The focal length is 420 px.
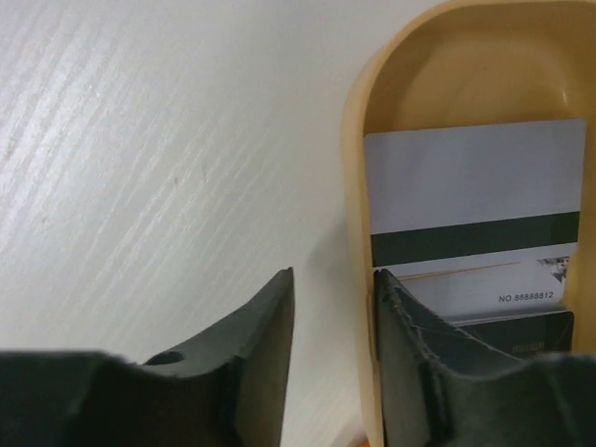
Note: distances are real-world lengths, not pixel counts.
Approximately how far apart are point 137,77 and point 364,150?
83 millimetres

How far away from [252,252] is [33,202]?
0.080 m

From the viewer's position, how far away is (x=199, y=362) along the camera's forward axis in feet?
0.233

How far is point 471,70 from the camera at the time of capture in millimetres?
153

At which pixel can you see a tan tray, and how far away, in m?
(356, 139), 0.139 m

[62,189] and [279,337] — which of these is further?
[62,189]

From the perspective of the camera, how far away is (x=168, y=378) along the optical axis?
43 millimetres

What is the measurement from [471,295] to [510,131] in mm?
66

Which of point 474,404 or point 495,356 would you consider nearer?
point 474,404

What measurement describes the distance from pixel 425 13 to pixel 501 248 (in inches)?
3.57

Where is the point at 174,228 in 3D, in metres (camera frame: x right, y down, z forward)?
(-0.046, 0.002, 0.166)

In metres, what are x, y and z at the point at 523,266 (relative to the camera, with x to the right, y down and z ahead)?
(0.092, 0.017, 0.163)

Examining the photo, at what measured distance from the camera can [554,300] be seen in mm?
169

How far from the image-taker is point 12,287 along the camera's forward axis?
0.551 feet

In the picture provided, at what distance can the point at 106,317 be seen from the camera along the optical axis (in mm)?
173

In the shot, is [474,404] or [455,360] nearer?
[474,404]

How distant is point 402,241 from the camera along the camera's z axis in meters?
0.156

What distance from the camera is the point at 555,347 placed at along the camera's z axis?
0.171 m

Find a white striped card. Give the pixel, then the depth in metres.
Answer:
(472,179), 0.153 metres

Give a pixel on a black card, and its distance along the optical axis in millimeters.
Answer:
(522, 330), 168 millimeters
